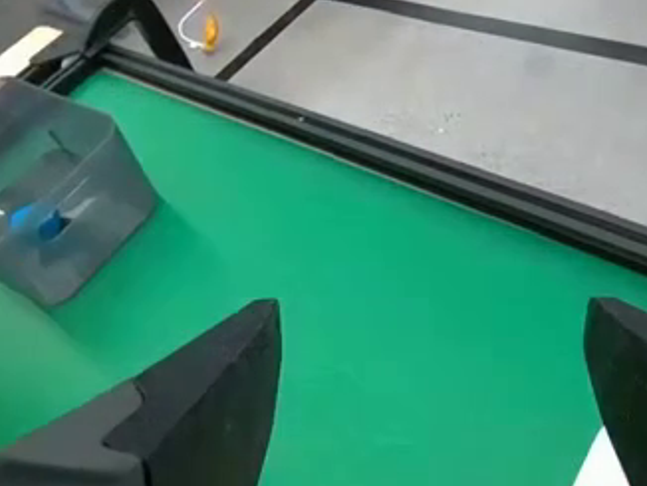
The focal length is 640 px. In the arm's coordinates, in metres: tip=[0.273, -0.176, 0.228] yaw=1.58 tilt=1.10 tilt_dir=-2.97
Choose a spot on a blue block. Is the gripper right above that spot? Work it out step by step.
Blue block: at (34, 221)
Spot straight below the gripper: below the picture
Offset right in the picture: about -0.289 m
Offset up in the picture: about 0.215 m
Picture right, in the arm's axes = (cos(yaw), sin(yaw)) = (cos(1.58), sin(1.58)) = (-0.009, 1.000)
Picture up, in the arm's axes = (-sin(yaw), cos(yaw)) = (-1.000, -0.009)
Move = offset right * picture right + offset up * picture up = -0.289 * (-0.009, 1.000) + 0.215 * (-1.000, -0.009) = (-0.212, -0.291) m
New position = tip + move = (0.273, -0.176) + (-0.212, -0.291) = (0.061, -0.467) m
Distance to move = sqrt((-0.212)^2 + (-0.291)^2) = 0.360 m
Lined up (within 0.02 m)? 0.360 >= 0.02, so no
